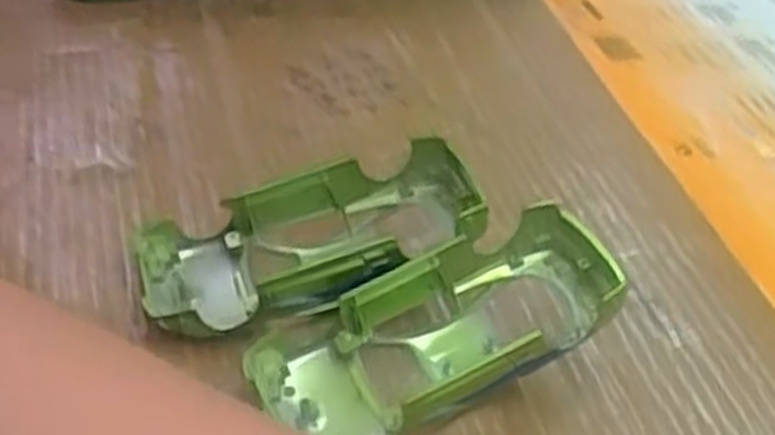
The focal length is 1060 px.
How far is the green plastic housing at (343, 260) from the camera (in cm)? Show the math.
Opposite edges: (140, 298), (474, 185)
Actual size ≈ 13.5 cm
Size in pixels = sqrt((474 - 140)^2 + (298 - 185)^2) = 353 px
Distance = focal length * actual size / size in pixels = 1060 * 13.5 / 353 = 40.5 cm
